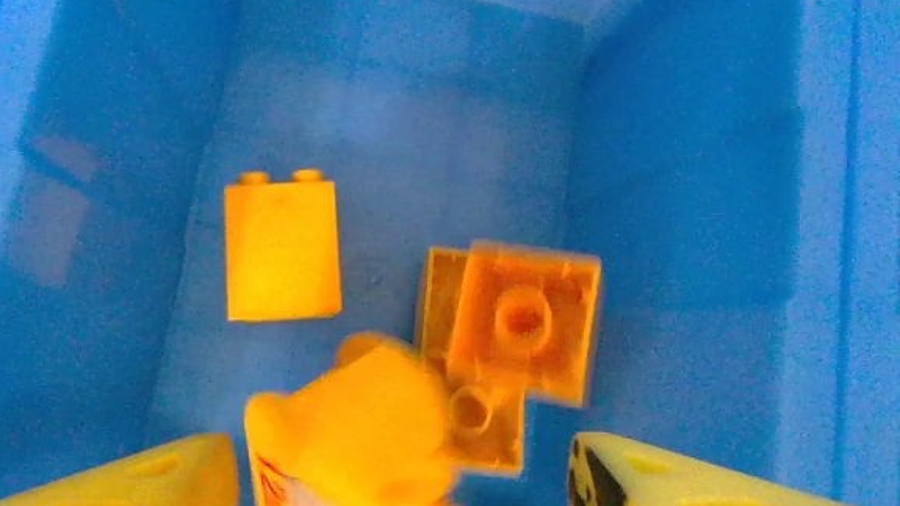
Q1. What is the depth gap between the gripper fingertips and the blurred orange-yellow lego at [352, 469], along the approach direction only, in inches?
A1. 0.8 in along the approach axis.

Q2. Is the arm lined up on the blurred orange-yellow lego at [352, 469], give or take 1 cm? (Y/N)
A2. N

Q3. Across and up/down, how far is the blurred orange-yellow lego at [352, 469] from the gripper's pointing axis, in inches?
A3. Shift 0.4 in to the left and 0.8 in down.

